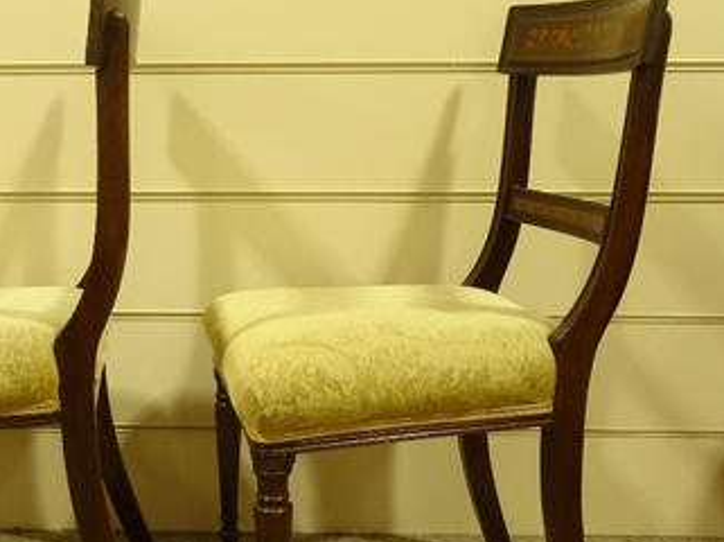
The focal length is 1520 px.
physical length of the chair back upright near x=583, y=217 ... 1.5ft
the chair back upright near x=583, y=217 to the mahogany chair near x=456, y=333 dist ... 0.8ft
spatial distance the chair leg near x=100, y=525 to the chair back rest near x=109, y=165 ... 1.5ft
